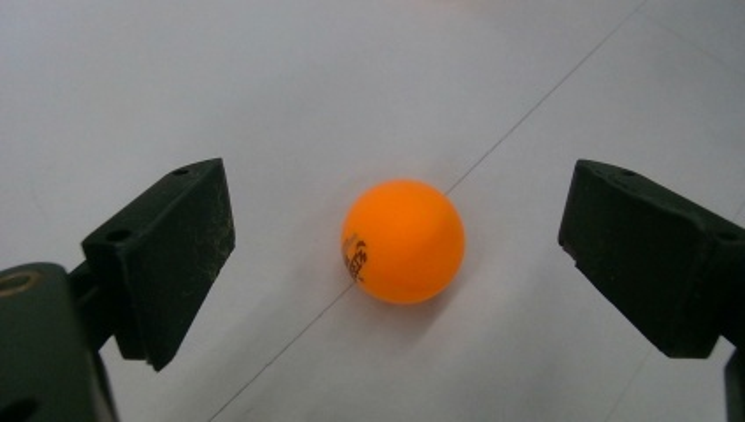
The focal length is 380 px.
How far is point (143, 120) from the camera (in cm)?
15.8
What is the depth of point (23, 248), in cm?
13.4
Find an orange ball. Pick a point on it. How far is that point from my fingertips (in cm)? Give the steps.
Where the fingertips would meet: at (388, 194), depth ≈ 10.8 cm
Orange ball: at (403, 241), depth ≈ 10.5 cm
Ahead = object depth − fingertip depth = 10.5 − 10.8 = -0.3 cm
Right of the fingertips ≈ 0.4 cm
Down from the fingertips ≈ 1.3 cm
Straight-line distance = √(ahead² + right² + down²) = √((-0.3)² + 0.4² + 1.3²) = 1.4 cm
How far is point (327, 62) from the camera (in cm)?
17.6
